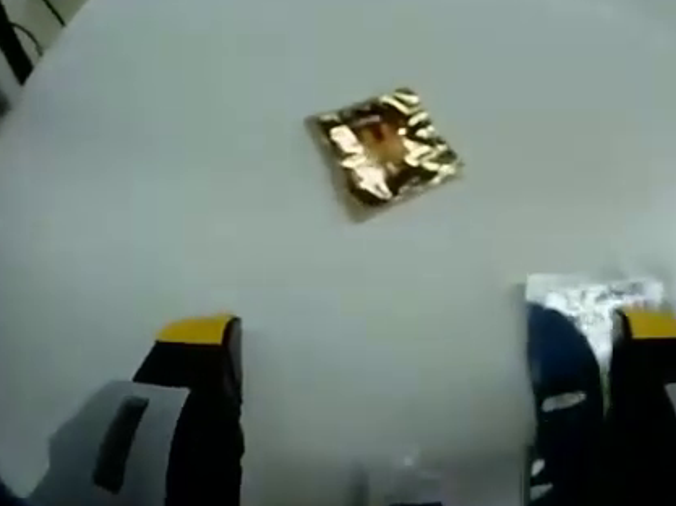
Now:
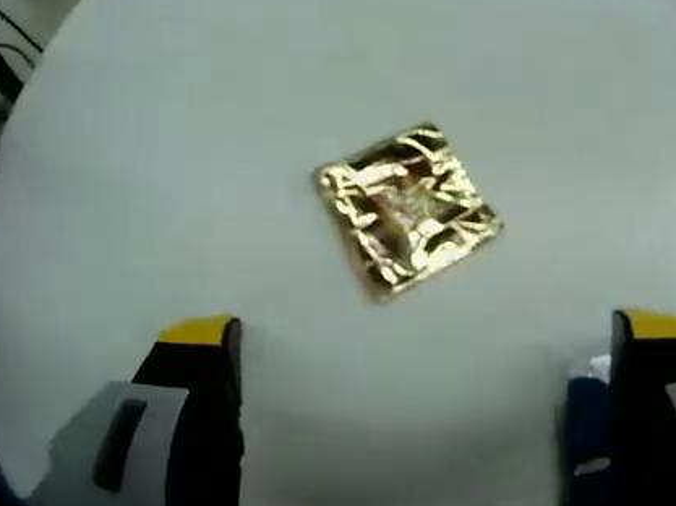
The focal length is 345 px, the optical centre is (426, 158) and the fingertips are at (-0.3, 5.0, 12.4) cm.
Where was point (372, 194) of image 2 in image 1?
[357, 135]
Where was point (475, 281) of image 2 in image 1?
[441, 208]
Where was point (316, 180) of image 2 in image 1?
[309, 124]
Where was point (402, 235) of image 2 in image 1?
[381, 168]
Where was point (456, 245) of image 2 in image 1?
[425, 178]
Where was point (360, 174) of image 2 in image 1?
[347, 120]
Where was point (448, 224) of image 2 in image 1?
[419, 162]
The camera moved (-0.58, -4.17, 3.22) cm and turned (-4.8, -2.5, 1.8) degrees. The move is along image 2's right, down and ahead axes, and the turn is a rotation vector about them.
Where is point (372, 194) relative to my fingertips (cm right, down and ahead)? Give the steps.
In image 1: (357, 135)
Lens distortion: small
With the camera's turn undone = (357, 135) rotated by (4.8, 2.5, -1.8) degrees = (371, 108)
Shift in y = 108 - 194 = -86 px
Pixels from centre = 108 - 158 = -50 px
Depth = (focal length * move down - pixels from centre * move ahead) / shift = (345 * (-4.17) - (-50) * 3.22) / (-86) = (-1438.65 - (-161)) / (-86) = -1277.65 / (-86) = 14.9 cm
Right of the camera = (x - centre x) * depth / focal length = (372 - 426) * 14.9 / 345 = -2.3 cm
Down from the camera = (y - centre y) * depth / focal length = (194 - 158) * 14.9 / 345 = 1.6 cm
Offset = (right, down, depth) - fingertips = (-2.3, 1.6, 14.9) - (-0.3, 5.0, 12.4) = (-2.0, -3.4, 2.5) cm
Would the fingertips close on that exact spot? no
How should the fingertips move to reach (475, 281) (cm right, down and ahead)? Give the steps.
In image 1: (441, 208)
Lens distortion: small
With the camera's turn undone = (441, 208) rotated by (4.8, 2.5, -1.8) degrees = (457, 178)
Shift in y = 178 - 281 = -103 px
Pixels from centre = 178 - 158 = 20 px
Depth = (focal length * move down - pixels from centre * move ahead) / shift = (345 * (-4.17) - 20 * 3.22) / (-103) = (-1438.65 - 64.4) / (-103) = -1503.05 / (-103) = 14.6 cm
Right of the camera: about 2.2 cm
Down from the camera: about 5.5 cm
Offset = (right, down, depth) - fingertips = (2.2, 5.5, 14.6) - (-0.3, 5.0, 12.4) = (2.5, 0.5, 2.2) cm
Would the fingertips close on that exact spot? no
